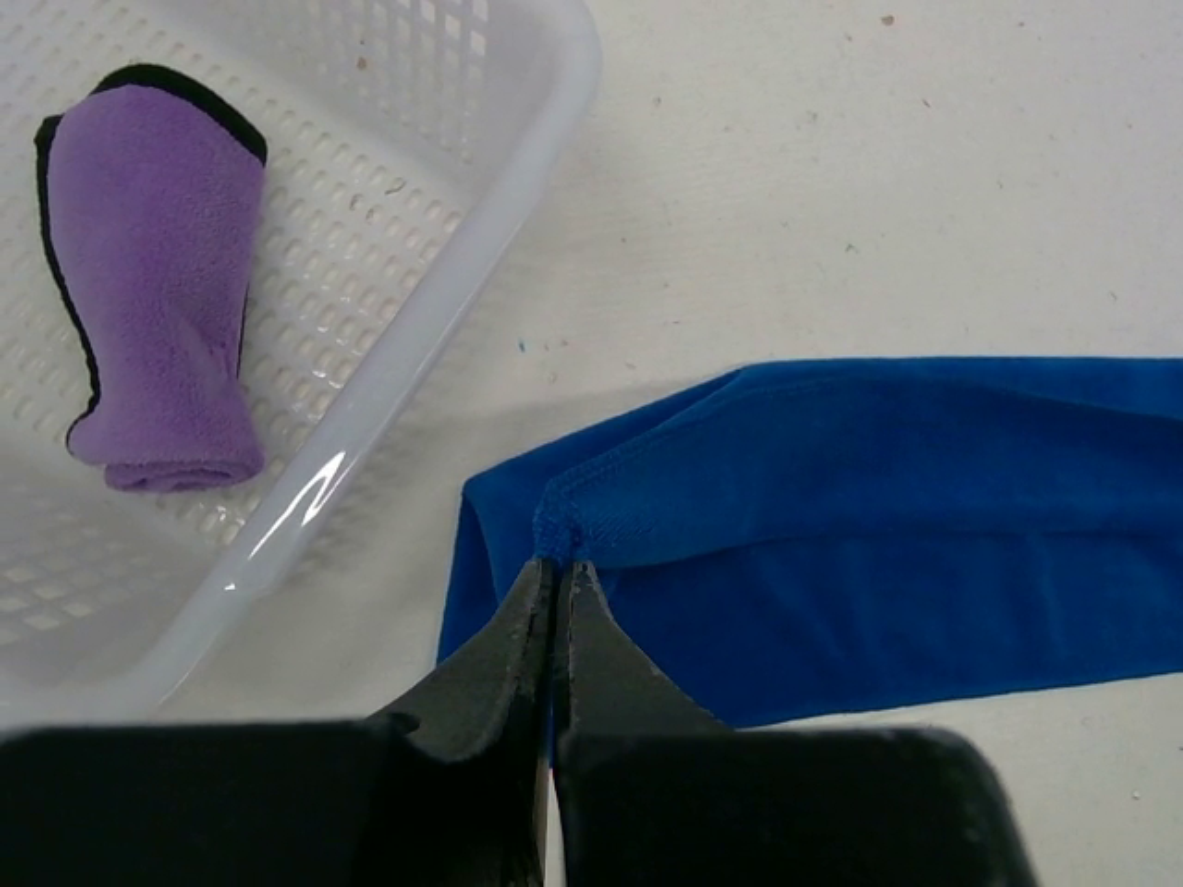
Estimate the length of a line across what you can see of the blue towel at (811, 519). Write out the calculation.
True size ≈ 14.9 cm
Edge pixels: (808, 363), (816, 714)
Size in the image = √((816 - 808)² + (714 - 363)²) = 351 px
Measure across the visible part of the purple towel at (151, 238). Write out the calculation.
True size ≈ 14.9 cm
Edge pixels: (151, 67), (151, 490)
Size in the image = 490 - 67 = 423 px
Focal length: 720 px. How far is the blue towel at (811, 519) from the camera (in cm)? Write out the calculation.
Depth = focal length · true size / size in the image = 720 · 14.9 / 351 = 30.6 cm
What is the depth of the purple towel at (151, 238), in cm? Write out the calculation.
Depth = focal length · true size / size in the image = 720 · 14.9 / 423 = 25.4 cm
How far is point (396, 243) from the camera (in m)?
0.31
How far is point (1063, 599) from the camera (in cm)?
31.5
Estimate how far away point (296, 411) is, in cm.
29.2
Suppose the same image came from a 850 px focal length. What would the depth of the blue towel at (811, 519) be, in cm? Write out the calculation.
Depth = focal length · true size / size in the image = 850 · 14.9 / 351 = 36.1 cm
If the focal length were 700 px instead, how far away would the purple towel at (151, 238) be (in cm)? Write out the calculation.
Depth = focal length · true size / size in the image = 700 · 14.9 / 423 = 24.7 cm
